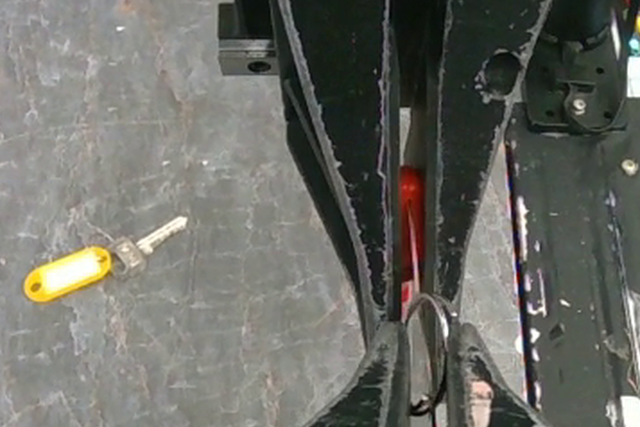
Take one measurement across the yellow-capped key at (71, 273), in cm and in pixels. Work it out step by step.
Physical size ~ 4.9 cm
Endpoints: (25, 291), (110, 258)
Size in pixels = sqrt((110 - 25)**2 + (291 - 258)**2) = 91 px
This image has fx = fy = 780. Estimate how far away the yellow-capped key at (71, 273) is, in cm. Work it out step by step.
Depth = focal length * physical size / size in pixels = 780 * 4.9 / 91 = 42.0 cm
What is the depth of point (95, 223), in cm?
46.0
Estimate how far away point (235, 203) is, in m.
0.475
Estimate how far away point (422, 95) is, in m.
0.157
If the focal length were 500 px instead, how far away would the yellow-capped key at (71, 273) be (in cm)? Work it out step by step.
Depth = focal length * physical size / size in pixels = 500 * 4.9 / 91 = 26.9 cm
